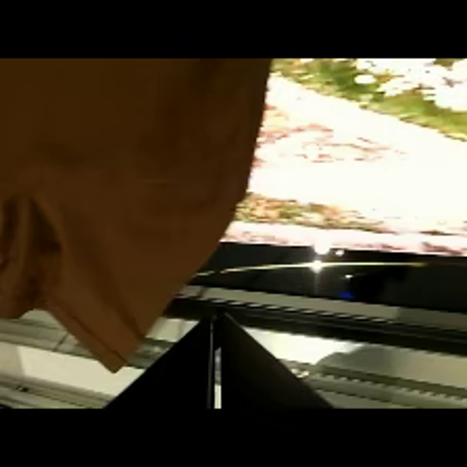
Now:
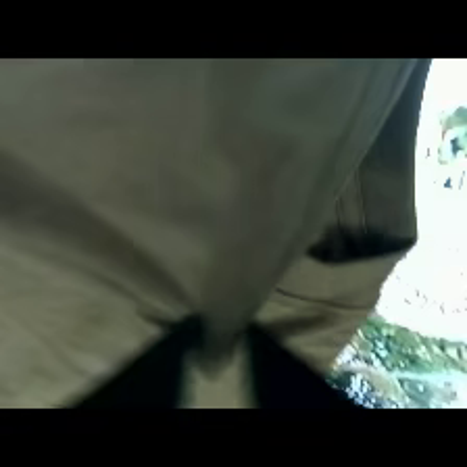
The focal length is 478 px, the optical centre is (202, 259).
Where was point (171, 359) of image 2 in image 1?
on the gripper
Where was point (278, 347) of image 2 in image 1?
on the gripper
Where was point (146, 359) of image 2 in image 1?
on the gripper
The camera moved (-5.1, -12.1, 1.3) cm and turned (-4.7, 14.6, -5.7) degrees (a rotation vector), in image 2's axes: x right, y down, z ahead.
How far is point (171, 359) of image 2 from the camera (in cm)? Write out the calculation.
Match in image 1: it moves with the camera, so can't triangulate
Estimated depth ≈ 14.9 cm
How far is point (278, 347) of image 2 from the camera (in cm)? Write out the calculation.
Match in image 1: it moves with the camera, so can't triangulate
Estimated depth ≈ 16.9 cm
